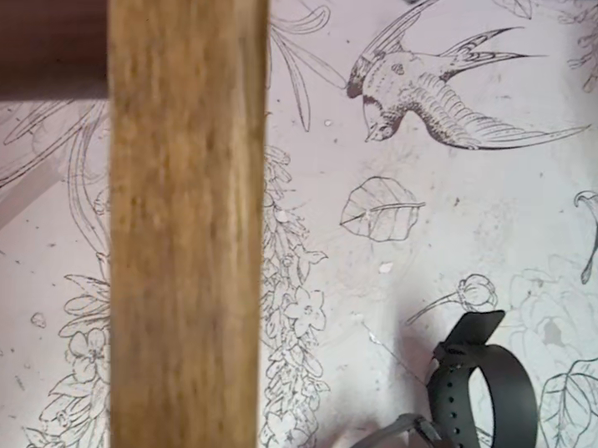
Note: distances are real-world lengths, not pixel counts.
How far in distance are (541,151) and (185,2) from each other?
327 mm

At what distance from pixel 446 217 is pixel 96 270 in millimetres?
182

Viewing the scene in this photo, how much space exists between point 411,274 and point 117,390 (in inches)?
9.34

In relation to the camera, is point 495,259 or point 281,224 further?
point 495,259

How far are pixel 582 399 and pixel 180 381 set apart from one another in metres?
0.287

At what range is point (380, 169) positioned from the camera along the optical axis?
12.12 inches

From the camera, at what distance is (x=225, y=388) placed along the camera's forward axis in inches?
2.77

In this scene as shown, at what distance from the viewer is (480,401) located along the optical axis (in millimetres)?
285

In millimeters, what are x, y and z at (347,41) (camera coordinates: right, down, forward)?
(24, -98, 331)

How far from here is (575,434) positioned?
299 millimetres

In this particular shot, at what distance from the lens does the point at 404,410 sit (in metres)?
0.268

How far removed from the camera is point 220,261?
69 mm

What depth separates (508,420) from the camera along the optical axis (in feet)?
0.805

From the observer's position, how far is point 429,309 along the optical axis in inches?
11.44

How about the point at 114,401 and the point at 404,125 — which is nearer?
the point at 114,401

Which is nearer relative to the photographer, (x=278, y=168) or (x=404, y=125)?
(x=278, y=168)

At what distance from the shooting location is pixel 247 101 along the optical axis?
0.069 m

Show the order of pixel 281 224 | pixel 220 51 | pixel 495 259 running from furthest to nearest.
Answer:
pixel 495 259 → pixel 281 224 → pixel 220 51

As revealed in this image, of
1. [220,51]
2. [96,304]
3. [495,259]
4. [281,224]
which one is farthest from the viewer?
[495,259]

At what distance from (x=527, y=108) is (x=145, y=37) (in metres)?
0.338

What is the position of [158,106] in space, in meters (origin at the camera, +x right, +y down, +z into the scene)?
(-0.017, -0.013, 0.066)

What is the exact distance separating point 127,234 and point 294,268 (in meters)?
0.204

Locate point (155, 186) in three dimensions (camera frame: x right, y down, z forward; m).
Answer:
(-0.018, -0.004, 0.067)
